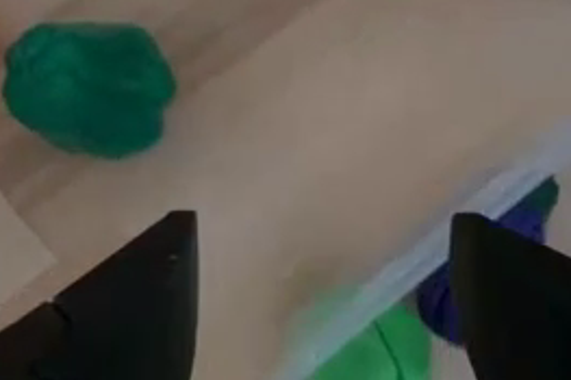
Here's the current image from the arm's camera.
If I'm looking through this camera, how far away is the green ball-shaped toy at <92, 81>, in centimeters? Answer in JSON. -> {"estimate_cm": 20.5}
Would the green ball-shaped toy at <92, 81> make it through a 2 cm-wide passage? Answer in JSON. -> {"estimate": false}
